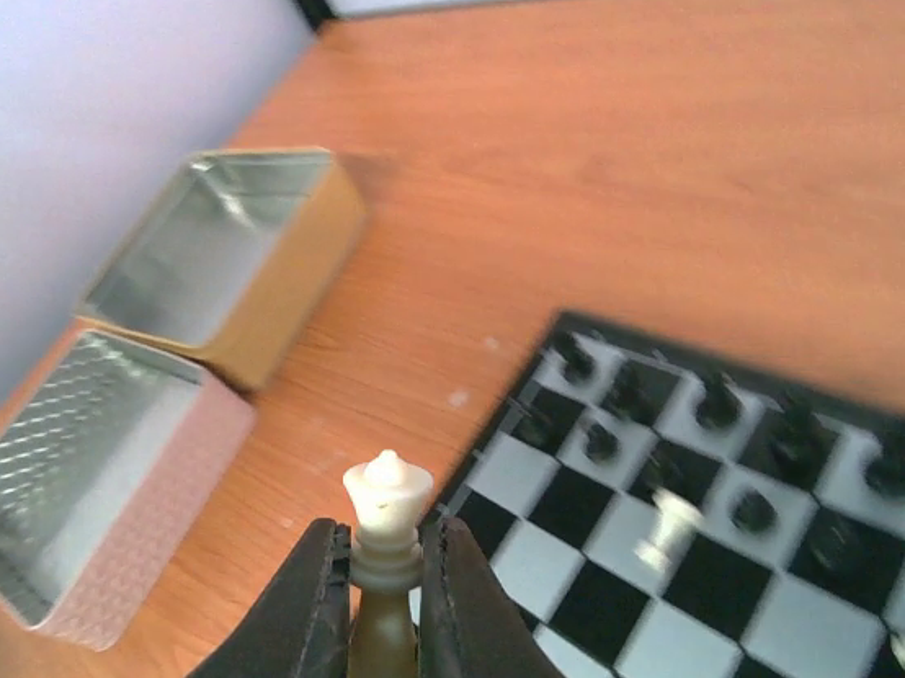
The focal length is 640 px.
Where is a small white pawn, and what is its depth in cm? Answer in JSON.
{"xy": [678, 518], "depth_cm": 24.7}
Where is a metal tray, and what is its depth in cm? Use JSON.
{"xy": [72, 515], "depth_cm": 45.6}
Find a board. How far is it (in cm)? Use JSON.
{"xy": [753, 633], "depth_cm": 22.5}
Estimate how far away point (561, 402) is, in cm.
31.2
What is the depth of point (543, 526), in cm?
28.1
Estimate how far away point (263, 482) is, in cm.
39.1
